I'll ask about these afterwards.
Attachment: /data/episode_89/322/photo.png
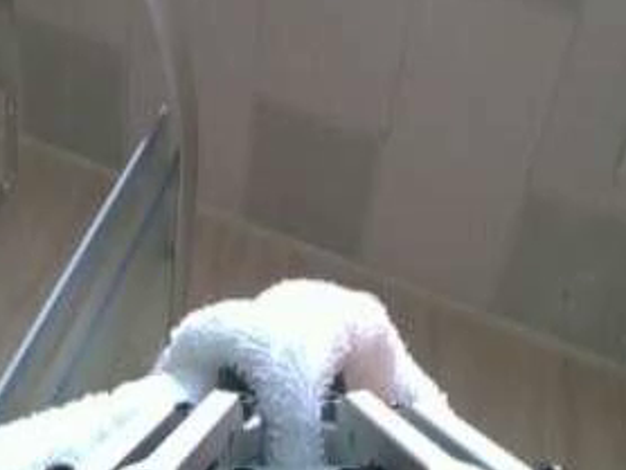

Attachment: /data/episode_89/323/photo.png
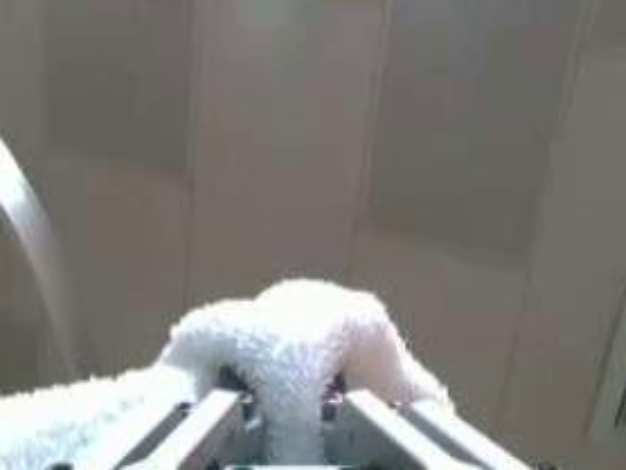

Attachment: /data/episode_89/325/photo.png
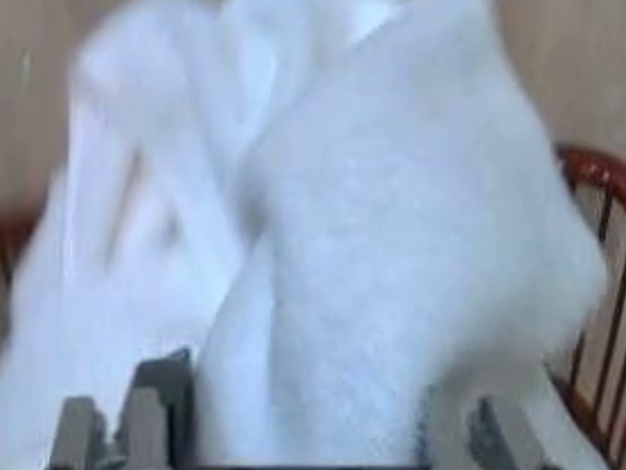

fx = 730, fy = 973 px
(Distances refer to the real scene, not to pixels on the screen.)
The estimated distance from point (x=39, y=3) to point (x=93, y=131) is 0.2 ft.
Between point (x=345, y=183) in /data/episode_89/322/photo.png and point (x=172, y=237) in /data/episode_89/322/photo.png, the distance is 1.5 ft.
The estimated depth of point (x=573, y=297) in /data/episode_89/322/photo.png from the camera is 5.5 ft.
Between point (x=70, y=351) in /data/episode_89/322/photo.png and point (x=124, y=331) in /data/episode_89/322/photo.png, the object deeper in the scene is point (x=124, y=331) in /data/episode_89/322/photo.png.
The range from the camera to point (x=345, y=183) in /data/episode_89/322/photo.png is 5.5 ft.
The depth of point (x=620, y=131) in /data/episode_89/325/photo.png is 1.5 ft.
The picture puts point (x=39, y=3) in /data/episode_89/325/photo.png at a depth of 1.2 ft.
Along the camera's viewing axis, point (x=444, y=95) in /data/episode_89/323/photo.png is 4.0 ft out.
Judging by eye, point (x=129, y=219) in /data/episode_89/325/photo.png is 1.2 ft from the camera.
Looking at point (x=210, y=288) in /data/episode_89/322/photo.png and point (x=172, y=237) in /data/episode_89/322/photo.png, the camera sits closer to point (x=172, y=237) in /data/episode_89/322/photo.png.
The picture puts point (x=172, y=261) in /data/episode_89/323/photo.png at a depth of 4.6 ft.
